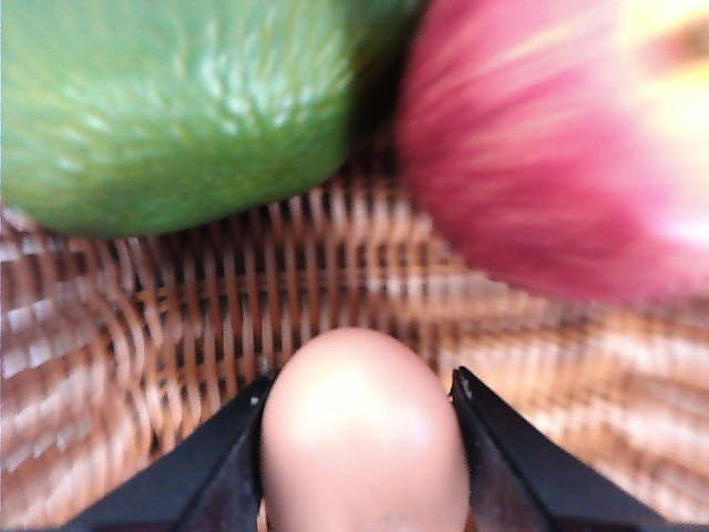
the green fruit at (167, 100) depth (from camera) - 7 cm.
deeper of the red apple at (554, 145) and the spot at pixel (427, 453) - The spot at pixel (427, 453).
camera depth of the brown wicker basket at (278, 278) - 13 cm.
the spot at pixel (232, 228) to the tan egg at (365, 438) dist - 6 cm.
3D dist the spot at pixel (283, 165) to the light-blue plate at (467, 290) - Not visible.
